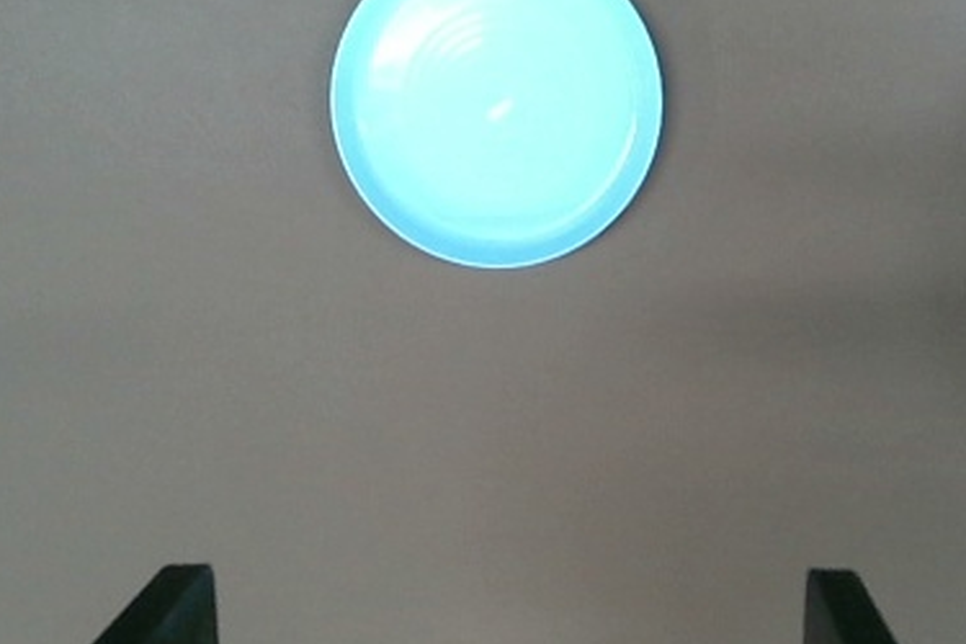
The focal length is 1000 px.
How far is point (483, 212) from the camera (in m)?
0.58
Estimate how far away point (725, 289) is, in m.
0.59
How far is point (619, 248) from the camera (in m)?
0.59
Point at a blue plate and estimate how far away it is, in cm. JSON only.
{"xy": [498, 101], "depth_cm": 56.7}
